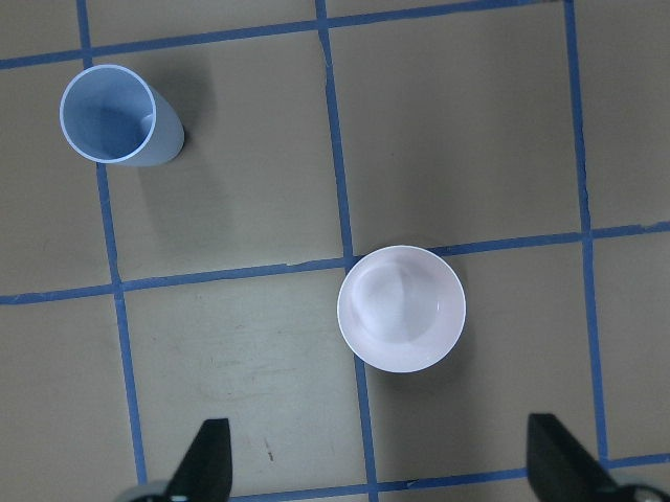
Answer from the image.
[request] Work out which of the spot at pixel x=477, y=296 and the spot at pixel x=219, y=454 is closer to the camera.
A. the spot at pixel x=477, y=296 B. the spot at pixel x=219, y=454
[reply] B. the spot at pixel x=219, y=454
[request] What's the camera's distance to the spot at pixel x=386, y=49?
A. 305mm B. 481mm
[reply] B. 481mm
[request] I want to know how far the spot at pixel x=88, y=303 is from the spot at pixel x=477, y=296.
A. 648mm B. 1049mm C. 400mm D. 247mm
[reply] C. 400mm
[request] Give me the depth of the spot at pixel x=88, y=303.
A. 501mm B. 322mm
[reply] A. 501mm
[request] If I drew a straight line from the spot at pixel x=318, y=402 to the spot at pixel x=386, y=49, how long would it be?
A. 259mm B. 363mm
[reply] B. 363mm
